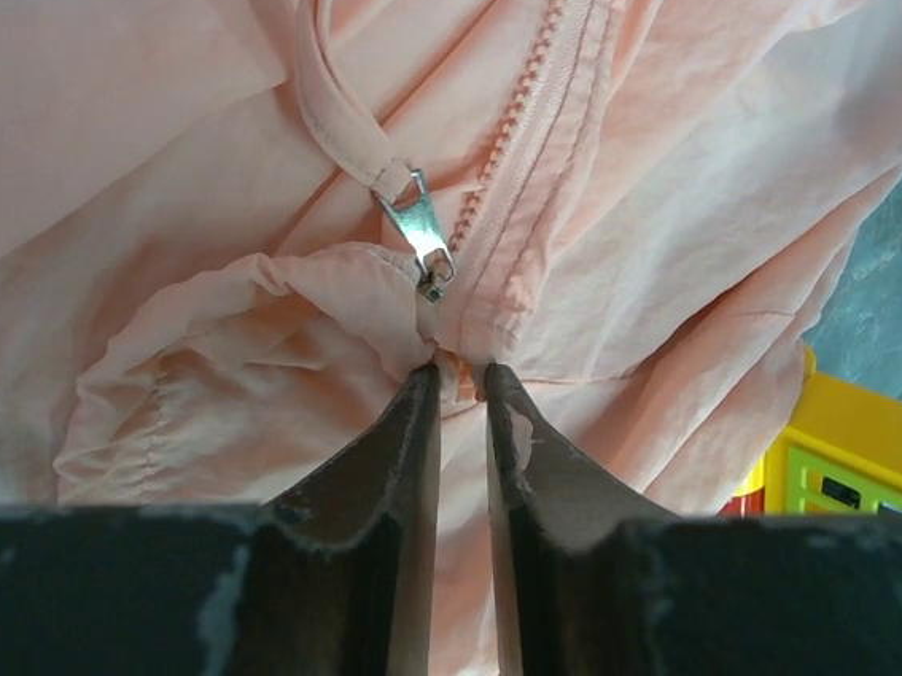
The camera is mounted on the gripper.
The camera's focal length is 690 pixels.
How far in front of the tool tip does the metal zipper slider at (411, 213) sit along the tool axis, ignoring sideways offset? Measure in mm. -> 26 mm in the pointing direction.
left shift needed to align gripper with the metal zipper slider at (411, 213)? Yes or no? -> yes
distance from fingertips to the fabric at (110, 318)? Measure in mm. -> It measures 69 mm.
